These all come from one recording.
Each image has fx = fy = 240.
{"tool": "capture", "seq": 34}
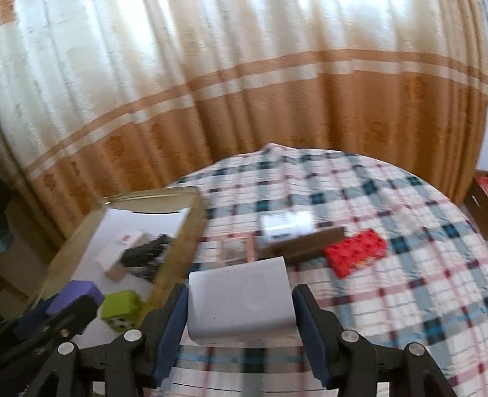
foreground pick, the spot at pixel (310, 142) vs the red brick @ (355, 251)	The red brick @ (355, 251)
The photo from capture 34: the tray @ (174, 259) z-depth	23.5 cm
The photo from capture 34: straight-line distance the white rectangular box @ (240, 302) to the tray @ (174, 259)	15.2 cm
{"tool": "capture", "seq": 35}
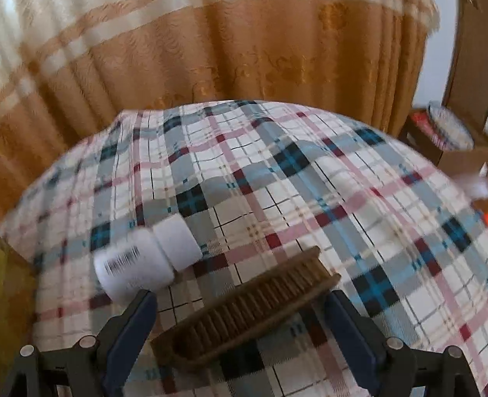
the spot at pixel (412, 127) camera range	64.5 cm
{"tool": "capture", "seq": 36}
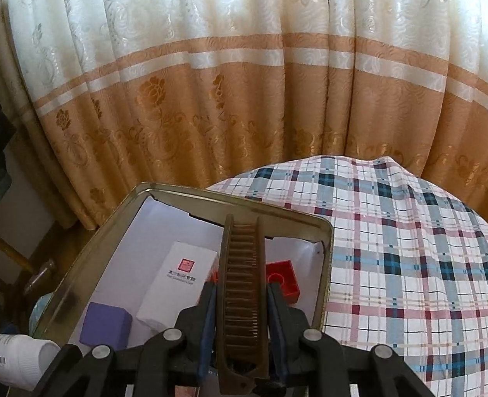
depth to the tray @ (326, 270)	16.4 cm
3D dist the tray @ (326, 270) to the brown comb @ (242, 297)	8.6 cm
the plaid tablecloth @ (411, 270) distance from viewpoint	19.4 cm
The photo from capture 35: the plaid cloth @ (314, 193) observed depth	15.6 cm
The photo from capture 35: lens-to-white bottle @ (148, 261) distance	10.5 cm
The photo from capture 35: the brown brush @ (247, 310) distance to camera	10.3 cm
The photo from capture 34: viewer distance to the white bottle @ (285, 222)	25.6 cm
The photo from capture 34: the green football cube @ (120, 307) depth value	19.3 cm
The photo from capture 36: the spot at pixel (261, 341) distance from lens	9.1 cm
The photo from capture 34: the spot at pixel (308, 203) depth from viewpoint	32.3 cm
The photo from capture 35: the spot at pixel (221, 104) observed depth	24.5 cm
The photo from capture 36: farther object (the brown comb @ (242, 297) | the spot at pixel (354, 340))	The spot at pixel (354, 340)
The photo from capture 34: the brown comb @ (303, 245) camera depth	24.4 cm
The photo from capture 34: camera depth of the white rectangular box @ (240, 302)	10.2 cm
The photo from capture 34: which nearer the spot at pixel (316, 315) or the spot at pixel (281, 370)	The spot at pixel (316, 315)
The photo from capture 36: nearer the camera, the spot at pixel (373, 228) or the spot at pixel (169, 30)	The spot at pixel (373, 228)
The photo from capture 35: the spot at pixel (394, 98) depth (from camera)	53.8 cm
